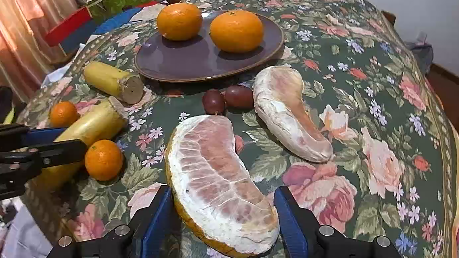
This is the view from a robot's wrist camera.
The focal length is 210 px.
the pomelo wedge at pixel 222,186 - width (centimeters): 4.8
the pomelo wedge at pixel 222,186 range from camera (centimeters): 11.3
